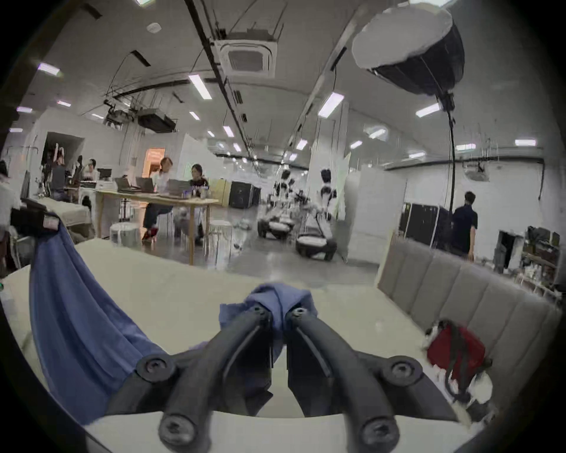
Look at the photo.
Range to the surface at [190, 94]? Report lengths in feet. 16.2ft.
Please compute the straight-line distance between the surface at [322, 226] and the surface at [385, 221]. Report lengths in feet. 4.0ft.
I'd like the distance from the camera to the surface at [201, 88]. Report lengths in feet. 9.4ft.
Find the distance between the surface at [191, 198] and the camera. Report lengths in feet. 5.7ft.
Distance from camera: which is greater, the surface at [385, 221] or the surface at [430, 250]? The surface at [385, 221].
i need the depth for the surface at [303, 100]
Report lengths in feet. 17.0ft.
